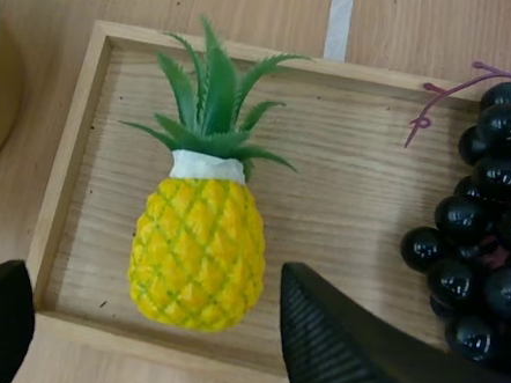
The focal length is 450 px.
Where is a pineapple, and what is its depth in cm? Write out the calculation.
Position in the image: (197, 266)
Endpoints: (165, 323), (230, 59)
Size in pixels = sqrt((230 - 165)**2 + (323 - 59)**2) = 272 px
Real size ~ 11.0 cm
Distance from the camera = focal length * real size / size in pixels = 450 * 11.0 / 272 = 18.2 cm
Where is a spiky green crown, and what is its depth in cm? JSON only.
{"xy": [207, 130], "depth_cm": 19.2}
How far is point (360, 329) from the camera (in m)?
0.08
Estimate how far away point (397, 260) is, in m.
0.22
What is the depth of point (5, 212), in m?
0.25
